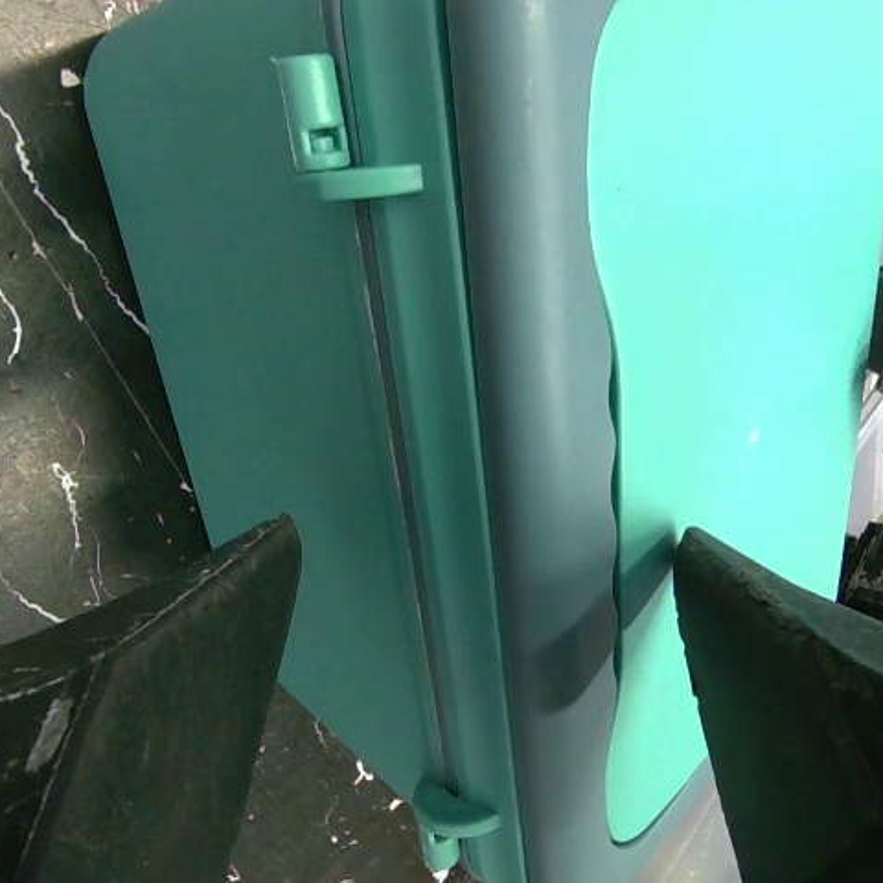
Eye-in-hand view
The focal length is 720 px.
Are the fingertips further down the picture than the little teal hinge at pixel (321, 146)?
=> Yes
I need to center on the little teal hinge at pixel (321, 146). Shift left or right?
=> Left
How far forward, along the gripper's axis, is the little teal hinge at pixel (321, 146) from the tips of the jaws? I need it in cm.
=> 1.3 cm
